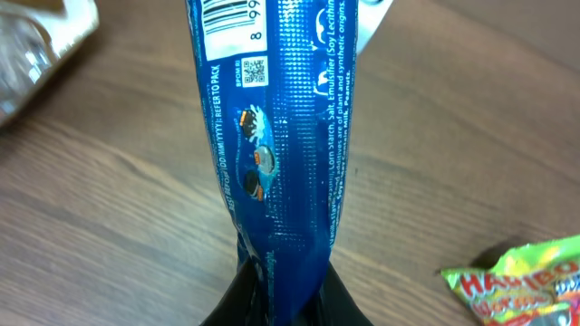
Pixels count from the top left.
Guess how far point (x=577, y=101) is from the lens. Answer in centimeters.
41 centimeters
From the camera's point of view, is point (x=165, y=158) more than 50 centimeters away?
no
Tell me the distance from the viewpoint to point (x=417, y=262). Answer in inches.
13 inches
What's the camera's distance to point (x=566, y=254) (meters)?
0.28 meters
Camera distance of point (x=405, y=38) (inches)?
15 inches
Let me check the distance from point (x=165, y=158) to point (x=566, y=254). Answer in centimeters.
41 centimeters
